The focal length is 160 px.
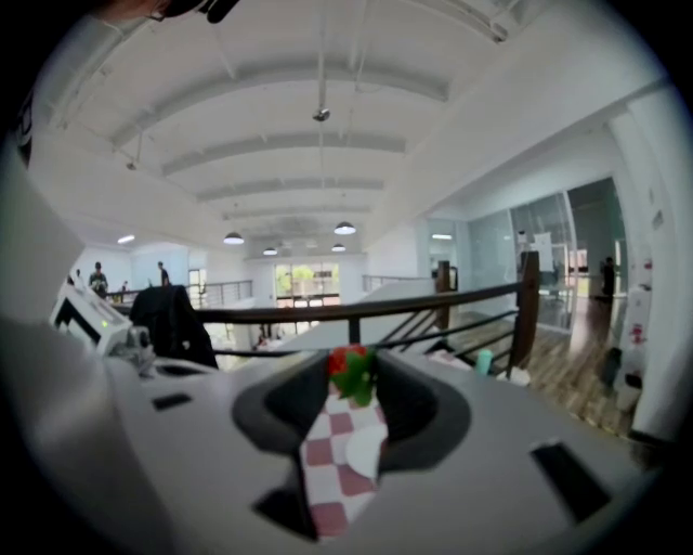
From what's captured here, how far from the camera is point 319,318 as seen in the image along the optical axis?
0.771m

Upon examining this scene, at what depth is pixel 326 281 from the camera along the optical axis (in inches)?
233.72

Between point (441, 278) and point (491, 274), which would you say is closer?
point (441, 278)

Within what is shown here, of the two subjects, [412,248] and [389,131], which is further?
[412,248]

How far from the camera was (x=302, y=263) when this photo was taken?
19.334 ft

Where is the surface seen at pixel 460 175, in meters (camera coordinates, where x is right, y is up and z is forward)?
(1.355, 1.196, 1.571)

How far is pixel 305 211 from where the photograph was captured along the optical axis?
4.757m

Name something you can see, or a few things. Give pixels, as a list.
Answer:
- plate (363,449)
- strawberry (352,371)

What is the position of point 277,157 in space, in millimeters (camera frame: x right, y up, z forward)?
(-1453, 2333, 2715)

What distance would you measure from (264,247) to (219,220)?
200.1cm

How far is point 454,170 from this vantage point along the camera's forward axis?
5.444 ft

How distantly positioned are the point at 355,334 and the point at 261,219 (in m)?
5.496

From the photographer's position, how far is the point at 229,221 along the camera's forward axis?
484.6 cm

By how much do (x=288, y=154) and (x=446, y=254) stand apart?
13.240 feet

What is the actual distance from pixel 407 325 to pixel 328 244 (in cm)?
436.3

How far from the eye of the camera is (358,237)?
6.052m

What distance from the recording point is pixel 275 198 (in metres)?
4.082

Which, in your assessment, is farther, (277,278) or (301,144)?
(277,278)
